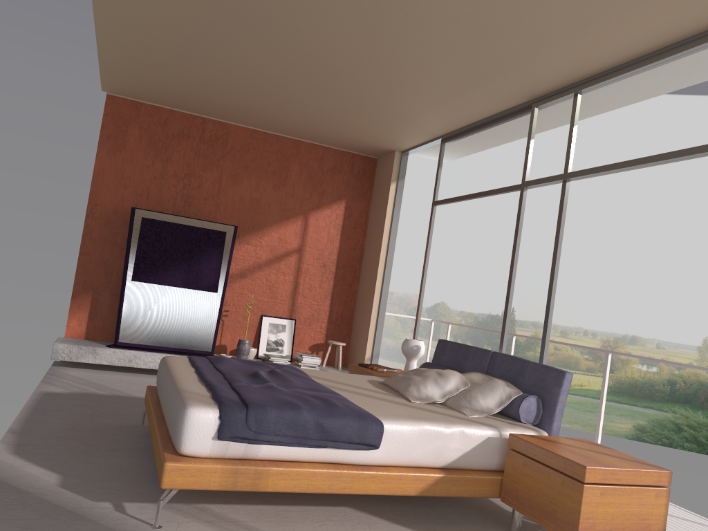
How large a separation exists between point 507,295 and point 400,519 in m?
2.42

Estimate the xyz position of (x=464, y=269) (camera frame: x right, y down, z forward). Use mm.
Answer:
(4405, 178, 24338)

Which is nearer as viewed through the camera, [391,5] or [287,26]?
[391,5]

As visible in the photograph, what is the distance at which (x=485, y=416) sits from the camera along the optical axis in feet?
12.8

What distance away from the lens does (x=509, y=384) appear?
4.11 m

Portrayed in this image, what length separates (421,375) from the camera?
4430 mm

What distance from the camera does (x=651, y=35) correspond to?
3.96 m

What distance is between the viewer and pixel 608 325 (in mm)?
22497

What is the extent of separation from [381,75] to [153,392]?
3221 millimetres

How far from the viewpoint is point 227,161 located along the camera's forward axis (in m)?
7.68

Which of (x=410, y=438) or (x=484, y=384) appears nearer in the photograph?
(x=410, y=438)

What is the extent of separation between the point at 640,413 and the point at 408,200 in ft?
38.7

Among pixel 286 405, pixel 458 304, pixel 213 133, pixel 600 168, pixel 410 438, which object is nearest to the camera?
pixel 286 405

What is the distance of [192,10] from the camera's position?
4.61m

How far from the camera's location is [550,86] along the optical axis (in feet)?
16.6

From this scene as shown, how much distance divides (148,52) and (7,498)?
4091 millimetres

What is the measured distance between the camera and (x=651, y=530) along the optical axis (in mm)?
3089

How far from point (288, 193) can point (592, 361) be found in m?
18.0

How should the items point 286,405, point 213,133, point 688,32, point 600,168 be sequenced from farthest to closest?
point 213,133, point 600,168, point 688,32, point 286,405

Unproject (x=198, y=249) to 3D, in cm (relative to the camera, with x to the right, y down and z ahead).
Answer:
(-182, -19, 715)

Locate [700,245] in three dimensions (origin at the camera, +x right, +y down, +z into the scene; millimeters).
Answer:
(12313, -726, 21817)

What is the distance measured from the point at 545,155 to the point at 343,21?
20.9 meters

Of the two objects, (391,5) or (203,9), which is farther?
(203,9)
